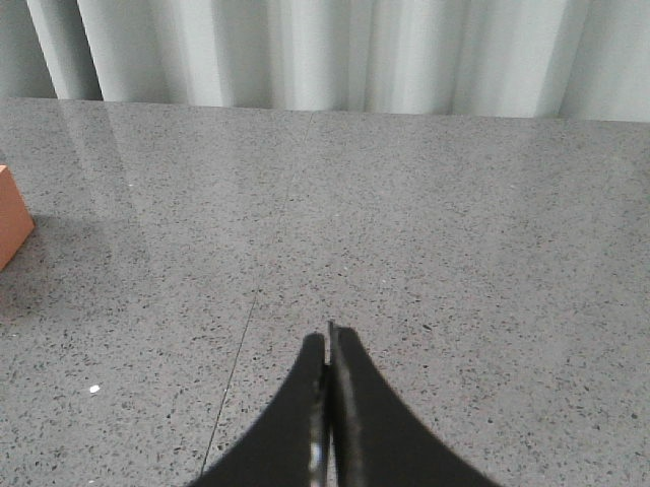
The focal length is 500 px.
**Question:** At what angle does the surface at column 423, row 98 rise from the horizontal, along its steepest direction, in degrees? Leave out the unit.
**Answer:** 89

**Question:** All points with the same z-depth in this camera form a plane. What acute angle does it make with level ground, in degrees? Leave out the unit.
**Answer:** 52

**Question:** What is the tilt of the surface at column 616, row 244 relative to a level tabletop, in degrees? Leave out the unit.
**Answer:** 0

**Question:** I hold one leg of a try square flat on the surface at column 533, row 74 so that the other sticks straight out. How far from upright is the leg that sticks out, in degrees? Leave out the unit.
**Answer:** 88

